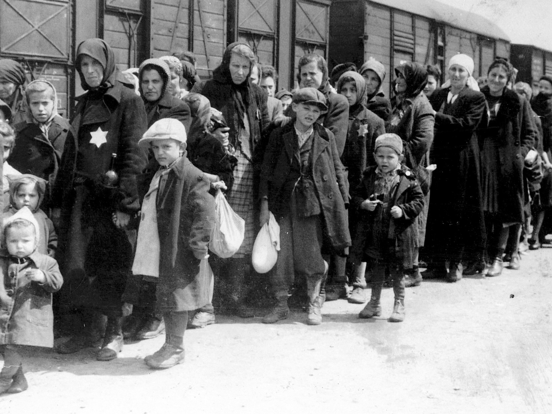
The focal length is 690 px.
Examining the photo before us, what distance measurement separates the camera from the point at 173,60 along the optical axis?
559cm

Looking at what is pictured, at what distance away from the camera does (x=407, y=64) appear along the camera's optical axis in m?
6.54

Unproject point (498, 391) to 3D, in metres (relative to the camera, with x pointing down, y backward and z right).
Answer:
(1.07, -3.99, 1.29)

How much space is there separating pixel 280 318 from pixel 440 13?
16.2 metres

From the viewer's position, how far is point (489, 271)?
24.3ft

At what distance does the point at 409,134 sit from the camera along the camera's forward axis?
257 inches

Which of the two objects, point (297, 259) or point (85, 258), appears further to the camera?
point (297, 259)

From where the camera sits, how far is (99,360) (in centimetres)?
445

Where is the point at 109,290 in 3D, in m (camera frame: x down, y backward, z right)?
(0.55, -4.56, -1.10)

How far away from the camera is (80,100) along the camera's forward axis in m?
4.68

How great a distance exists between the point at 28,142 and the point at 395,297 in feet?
10.0

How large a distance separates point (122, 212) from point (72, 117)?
2.48 ft

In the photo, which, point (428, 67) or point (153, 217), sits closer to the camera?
point (153, 217)

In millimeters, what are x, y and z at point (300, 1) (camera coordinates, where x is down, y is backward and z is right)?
(-4721, -15852, 560)

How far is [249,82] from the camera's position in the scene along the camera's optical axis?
5617mm

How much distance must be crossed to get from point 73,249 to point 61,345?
67 centimetres

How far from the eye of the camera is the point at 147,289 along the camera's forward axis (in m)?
4.45

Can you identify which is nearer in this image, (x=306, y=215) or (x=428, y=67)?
(x=306, y=215)

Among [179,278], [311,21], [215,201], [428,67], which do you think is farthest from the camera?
[311,21]

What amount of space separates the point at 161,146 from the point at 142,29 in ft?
29.3

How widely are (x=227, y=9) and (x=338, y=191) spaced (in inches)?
369

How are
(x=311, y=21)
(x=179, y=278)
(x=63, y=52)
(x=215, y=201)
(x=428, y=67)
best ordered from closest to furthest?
(x=179, y=278)
(x=215, y=201)
(x=428, y=67)
(x=63, y=52)
(x=311, y=21)

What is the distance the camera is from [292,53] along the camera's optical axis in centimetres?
1581
